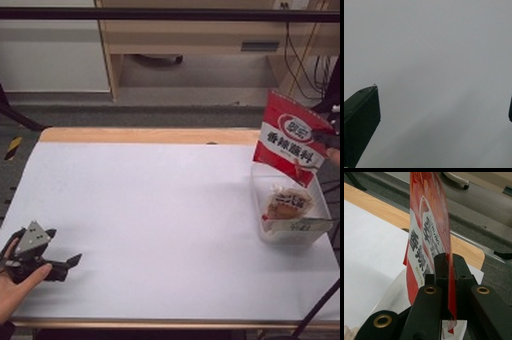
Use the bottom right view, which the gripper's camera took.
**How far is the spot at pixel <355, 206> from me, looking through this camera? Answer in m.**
0.470 metres

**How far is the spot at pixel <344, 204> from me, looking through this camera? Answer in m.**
0.467 metres

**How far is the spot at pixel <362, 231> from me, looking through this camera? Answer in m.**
0.420 metres

